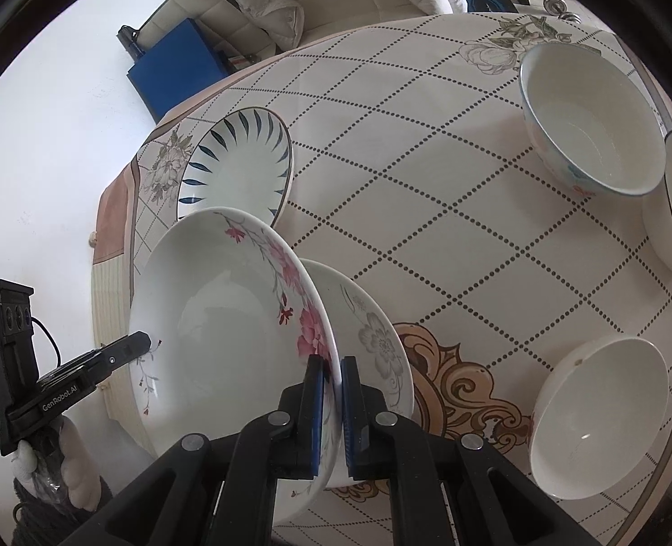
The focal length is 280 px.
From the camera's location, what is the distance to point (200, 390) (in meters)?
0.183

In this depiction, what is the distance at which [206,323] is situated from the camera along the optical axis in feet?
0.601

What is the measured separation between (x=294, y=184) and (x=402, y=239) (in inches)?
4.65

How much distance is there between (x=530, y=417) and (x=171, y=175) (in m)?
0.538

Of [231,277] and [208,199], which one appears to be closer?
[231,277]

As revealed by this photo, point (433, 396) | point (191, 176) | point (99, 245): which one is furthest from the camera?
point (99, 245)

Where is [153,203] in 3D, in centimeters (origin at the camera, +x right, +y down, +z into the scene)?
(-31.5, -12.8, 39.9)

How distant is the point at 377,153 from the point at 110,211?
677 millimetres

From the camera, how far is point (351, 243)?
22.8 centimetres

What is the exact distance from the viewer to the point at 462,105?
0.184 meters

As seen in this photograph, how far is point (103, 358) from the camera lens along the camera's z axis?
14.8 cm

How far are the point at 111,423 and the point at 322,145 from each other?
96.2 cm

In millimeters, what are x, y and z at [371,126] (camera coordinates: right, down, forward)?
(32, -130, 221)

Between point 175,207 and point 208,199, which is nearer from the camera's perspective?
point 208,199

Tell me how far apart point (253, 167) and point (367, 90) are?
0.144 m

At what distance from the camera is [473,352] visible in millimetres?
181

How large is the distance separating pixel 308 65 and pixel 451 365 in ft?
1.104

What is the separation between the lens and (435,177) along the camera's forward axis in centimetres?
19.7

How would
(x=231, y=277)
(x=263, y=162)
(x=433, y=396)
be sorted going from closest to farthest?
(x=231, y=277), (x=433, y=396), (x=263, y=162)

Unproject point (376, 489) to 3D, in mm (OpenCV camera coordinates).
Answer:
(41, 206, 207)

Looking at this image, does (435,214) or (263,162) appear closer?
(435,214)

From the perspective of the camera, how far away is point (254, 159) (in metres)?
0.277

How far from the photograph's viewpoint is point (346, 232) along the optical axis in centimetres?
23.1
